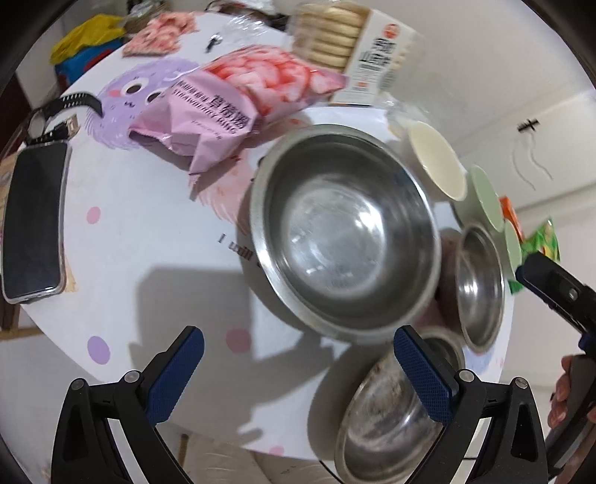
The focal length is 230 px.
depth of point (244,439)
Approximately 0.146 meters.
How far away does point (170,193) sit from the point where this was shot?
Around 0.164 meters.
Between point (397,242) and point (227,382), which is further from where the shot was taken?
I'd go with point (397,242).
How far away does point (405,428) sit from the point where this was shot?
The depth is 0.210 meters.
